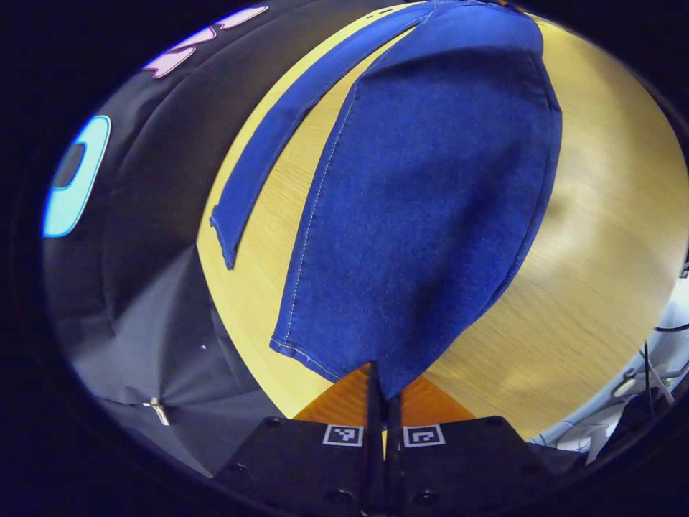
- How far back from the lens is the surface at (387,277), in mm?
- about 143 mm
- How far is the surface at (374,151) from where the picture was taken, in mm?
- about 153 mm
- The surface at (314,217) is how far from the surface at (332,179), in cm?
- about 3.9 cm
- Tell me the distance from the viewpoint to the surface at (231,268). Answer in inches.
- about 13.4 in
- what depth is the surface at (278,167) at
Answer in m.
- about 0.273 m
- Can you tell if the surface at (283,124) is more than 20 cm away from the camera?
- yes
